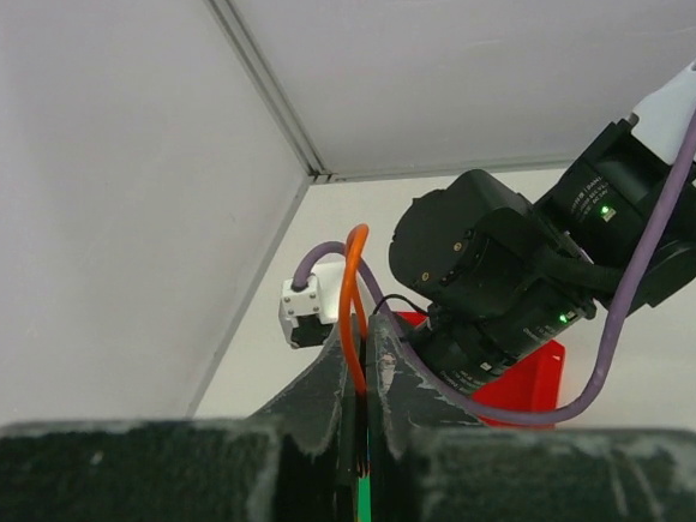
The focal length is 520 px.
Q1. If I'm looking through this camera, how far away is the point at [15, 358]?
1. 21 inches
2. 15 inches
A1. 1

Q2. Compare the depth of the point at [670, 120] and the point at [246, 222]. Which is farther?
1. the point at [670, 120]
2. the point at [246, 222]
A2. 2

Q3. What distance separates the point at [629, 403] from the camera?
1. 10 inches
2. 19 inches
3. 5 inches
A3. 2

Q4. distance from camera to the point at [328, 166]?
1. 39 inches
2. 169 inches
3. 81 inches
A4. 1

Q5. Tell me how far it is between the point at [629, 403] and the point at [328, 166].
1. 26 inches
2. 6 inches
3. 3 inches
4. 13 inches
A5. 1

